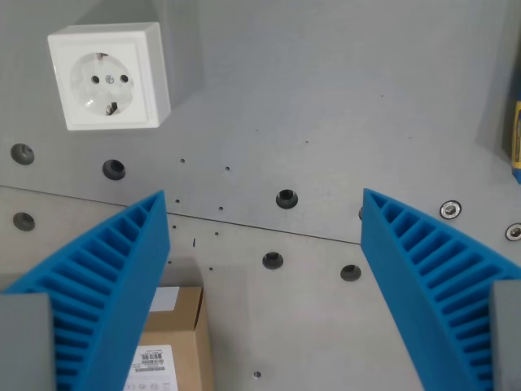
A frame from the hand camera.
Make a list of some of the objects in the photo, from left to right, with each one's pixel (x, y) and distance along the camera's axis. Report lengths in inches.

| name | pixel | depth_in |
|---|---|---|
| white power socket | [109, 76] | 12.9 |
| brown cardboard box | [184, 328] | 15.3 |

